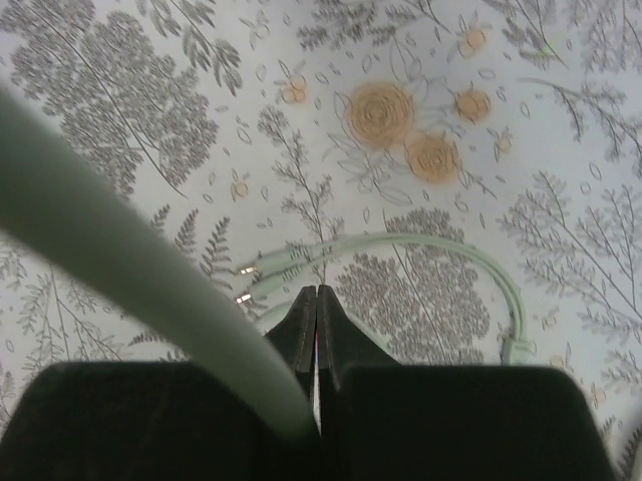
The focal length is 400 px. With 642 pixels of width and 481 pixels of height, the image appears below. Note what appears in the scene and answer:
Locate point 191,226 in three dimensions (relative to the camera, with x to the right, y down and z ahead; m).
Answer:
(-0.080, -0.011, 0.241)

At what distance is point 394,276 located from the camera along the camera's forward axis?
23.9 centimetres

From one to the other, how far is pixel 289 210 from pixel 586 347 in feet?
0.656

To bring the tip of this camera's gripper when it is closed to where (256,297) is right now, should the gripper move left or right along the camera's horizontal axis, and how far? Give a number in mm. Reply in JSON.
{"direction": "left", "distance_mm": 39}

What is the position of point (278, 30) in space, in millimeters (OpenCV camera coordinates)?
(-26, -127, 232)

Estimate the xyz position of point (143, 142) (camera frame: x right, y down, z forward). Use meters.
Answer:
(-0.108, -0.062, 0.238)

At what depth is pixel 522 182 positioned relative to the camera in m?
0.234

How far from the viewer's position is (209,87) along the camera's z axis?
0.772 ft

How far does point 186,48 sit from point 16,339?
0.211 m

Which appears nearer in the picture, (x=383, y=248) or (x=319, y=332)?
(x=319, y=332)

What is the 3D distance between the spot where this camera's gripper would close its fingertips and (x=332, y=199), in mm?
100

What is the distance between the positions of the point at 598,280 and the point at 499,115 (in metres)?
0.116

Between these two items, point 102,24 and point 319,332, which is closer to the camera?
point 319,332

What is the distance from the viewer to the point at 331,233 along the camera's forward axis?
0.239 meters

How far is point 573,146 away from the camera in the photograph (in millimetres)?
232

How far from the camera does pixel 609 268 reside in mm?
236

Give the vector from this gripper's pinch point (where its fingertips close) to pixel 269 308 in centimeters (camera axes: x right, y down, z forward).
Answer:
(-3.1, 2.0, 9.3)

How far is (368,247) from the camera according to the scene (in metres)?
0.239

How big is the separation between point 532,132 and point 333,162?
0.119m

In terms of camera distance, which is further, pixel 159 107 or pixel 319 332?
pixel 159 107

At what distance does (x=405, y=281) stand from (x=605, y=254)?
0.121 meters

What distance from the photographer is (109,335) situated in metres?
0.246

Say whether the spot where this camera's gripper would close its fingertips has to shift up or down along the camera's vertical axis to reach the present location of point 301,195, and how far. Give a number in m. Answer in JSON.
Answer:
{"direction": "up", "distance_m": 0.049}

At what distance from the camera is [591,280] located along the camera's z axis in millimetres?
236

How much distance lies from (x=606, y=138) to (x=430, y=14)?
127 millimetres
